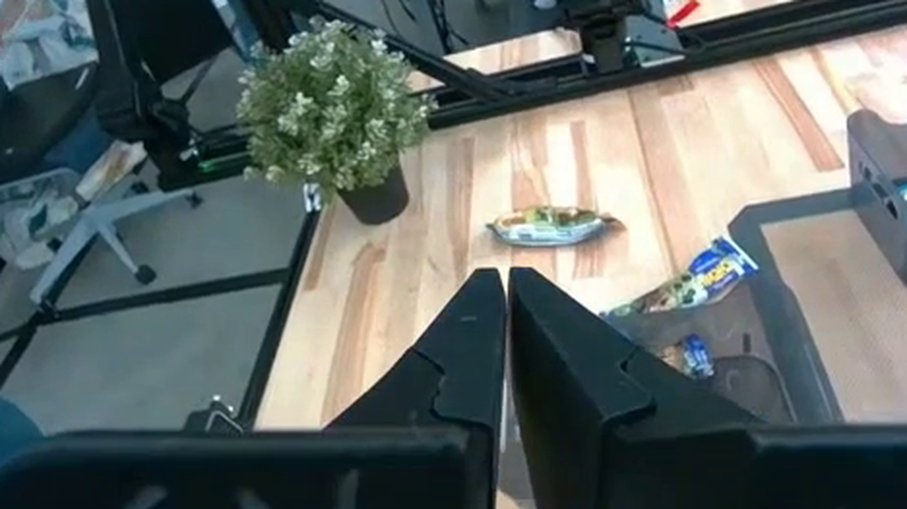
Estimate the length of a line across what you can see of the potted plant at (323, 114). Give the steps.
True size ≈ 17.5 cm
Opposite edges: (243, 94), (421, 140)
Size in the image = sqrt((421 - 243)^2 + (140 - 94)^2) = 184 px
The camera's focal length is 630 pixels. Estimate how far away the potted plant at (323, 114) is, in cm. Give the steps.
Depth = focal length * true size / size in the image = 630 * 17.5 / 184 = 59.9 cm
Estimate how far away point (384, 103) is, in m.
0.595
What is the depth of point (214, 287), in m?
2.051
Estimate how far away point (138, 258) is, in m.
2.309
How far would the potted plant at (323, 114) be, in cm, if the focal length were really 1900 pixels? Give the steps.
Depth = focal length * true size / size in the image = 1900 * 17.5 / 184 = 180.7 cm
